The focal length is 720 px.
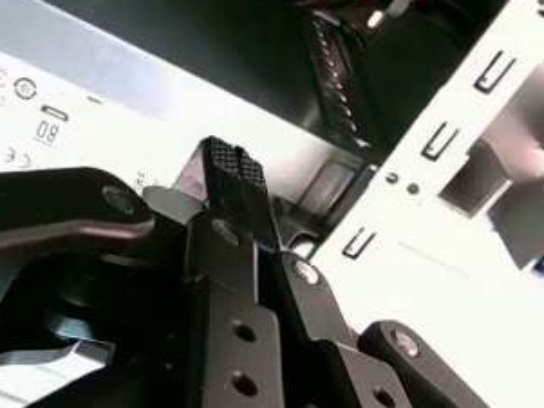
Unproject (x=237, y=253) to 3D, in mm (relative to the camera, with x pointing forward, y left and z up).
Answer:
(120, 6, -8)

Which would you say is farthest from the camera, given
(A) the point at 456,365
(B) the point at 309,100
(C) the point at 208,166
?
(A) the point at 456,365

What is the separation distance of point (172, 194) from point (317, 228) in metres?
0.09

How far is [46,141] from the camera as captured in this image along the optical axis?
0.21 meters

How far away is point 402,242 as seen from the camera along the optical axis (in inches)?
16.81

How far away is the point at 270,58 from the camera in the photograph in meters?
0.25

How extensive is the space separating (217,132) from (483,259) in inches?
10.70

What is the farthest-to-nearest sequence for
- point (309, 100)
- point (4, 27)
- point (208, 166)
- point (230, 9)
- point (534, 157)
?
point (534, 157) > point (230, 9) > point (309, 100) > point (4, 27) > point (208, 166)

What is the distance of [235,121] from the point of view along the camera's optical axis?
0.21 m

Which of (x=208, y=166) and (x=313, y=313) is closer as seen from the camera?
(x=313, y=313)

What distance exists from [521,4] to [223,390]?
13.6cm

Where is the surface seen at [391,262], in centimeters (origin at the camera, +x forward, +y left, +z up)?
(43.4, -6.9, -3.5)

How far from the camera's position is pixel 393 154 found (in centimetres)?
19.8

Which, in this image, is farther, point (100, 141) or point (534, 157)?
point (534, 157)

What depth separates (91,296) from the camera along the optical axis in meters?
0.11

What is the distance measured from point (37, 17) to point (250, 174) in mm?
79

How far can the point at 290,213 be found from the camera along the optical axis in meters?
0.22

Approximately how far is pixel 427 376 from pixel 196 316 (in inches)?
1.65

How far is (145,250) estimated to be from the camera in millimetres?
114

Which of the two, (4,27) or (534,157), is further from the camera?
(534,157)

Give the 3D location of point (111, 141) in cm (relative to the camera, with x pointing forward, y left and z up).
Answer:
(20.8, 4.8, 1.8)

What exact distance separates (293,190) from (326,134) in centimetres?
1.9

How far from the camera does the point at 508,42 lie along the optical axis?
18.4 centimetres
